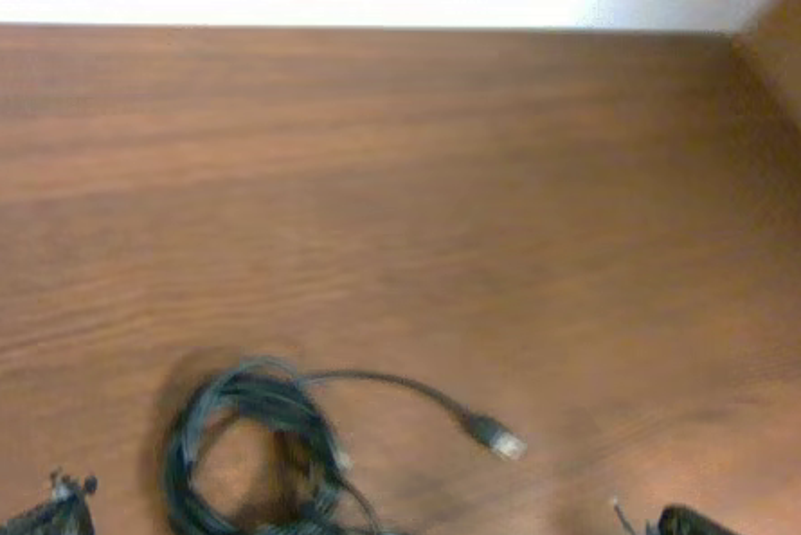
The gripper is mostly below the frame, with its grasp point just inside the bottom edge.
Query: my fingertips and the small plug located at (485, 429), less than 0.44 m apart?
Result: Yes
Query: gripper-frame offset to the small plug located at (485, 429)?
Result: Right: 0.064 m, down: 0.150 m, forward: 0.233 m
